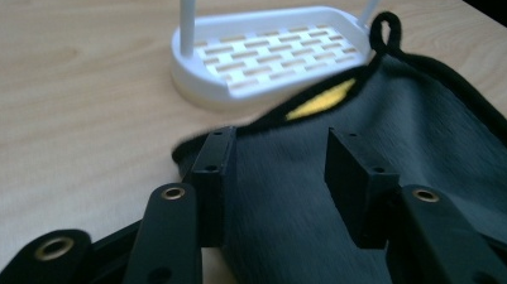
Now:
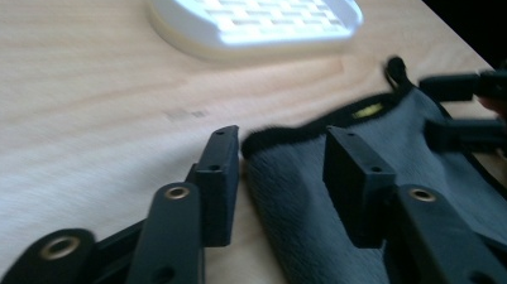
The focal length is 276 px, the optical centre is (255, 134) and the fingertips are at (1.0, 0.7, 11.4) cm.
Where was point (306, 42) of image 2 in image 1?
[317, 78]
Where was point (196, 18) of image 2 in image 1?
[207, 81]
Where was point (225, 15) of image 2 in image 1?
[237, 69]
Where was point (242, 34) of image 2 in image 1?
[252, 84]
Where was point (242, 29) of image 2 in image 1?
[252, 79]
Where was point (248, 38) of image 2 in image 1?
[258, 87]
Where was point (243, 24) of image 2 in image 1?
[254, 74]
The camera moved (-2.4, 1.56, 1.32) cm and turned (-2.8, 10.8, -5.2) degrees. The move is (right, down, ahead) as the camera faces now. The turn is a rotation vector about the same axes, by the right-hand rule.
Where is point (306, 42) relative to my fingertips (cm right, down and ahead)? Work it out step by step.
Same point in image 1: (317, 78)
Lens distortion: small
With the camera's turn undone = (317, 78) rotated by (2.8, -10.8, 5.2) degrees = (270, 69)
Disparity in x = 270 - 306 = -36 px
Pixels from centre = 270 - 255 = 15 px
Depth = (focal length * move right - pixels from centre * move ahead) / disparity = (276 * (-2.4) - 15 * 1.32) / (-36) = (-662.4 - 19.8) / (-36) = -682.2 / (-36) = 19.0 cm
Right of the camera = (x - centre x) * depth / focal length = (306 - 255) * 19.0 / 276 = 3.5 cm
Down from the camera = (y - centre y) * depth / focal length = (42 - 134) * 19.0 / 276 = -6.3 cm
From the fingertips = (right, down, depth) - fingertips = (3.5, -6.3, 19.0) - (1.0, 0.7, 11.4) = (2.5, -7.0, 7.6) cm
Between the fingers? no
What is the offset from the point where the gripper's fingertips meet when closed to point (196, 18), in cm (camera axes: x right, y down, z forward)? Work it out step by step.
Same point in image 1: (207, 81)
Lens distortion: small
With the camera's turn undone = (207, 81) rotated by (2.8, -10.8, 5.2) degrees = (156, 57)
Disparity in x = 156 - 196 = -40 px
Pixels from centre = 156 - 255 = -99 px
Depth = (focal length * move right - pixels from centre * move ahead) / disparity = (276 * (-2.4) - (-99) * 1.32) / (-40) = (-662.4 - (-130.68)) / (-40) = -531.72 / (-40) = 13.3 cm
Right of the camera = (x - centre x) * depth / focal length = (196 - 255) * 13.3 / 276 = -2.8 cm
Down from the camera = (y - centre y) * depth / focal length = (18 - 134) * 13.3 / 276 = -5.6 cm
From the fingertips = (right, down, depth) - fingertips = (-2.8, -5.6, 13.3) - (1.0, 0.7, 11.4) = (-3.8, -6.3, 1.9) cm
Between the fingers? no
